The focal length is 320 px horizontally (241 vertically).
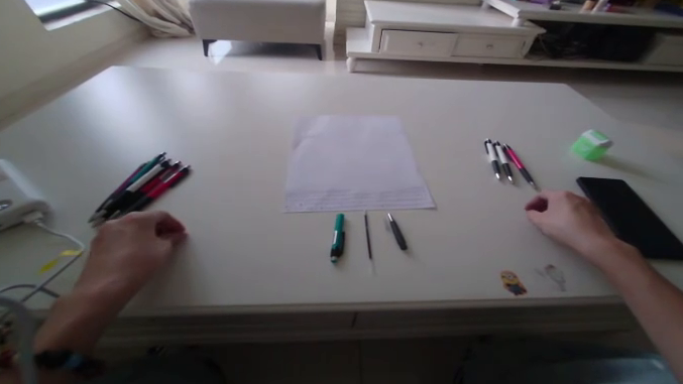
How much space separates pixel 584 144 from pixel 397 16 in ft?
4.516

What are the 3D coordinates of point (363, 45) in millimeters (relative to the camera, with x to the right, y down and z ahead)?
(116, -1035, 1541)

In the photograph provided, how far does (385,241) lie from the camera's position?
423 mm

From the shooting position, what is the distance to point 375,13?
1418 millimetres

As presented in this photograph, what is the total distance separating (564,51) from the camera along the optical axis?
1569 mm

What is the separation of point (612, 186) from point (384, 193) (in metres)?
0.366

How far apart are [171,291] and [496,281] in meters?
0.358

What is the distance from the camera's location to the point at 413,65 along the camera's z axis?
1.617 m

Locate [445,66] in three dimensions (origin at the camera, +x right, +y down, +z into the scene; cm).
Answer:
(61.6, -98.2, 170.3)

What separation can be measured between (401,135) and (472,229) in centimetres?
26.2

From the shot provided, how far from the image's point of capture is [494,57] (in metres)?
1.515

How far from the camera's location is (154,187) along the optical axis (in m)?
0.472

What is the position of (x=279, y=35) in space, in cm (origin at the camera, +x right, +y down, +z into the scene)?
(-33.0, -108.7, 152.9)

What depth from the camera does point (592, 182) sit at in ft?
1.623

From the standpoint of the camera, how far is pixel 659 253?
1.361 ft

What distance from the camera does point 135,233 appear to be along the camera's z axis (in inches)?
13.22
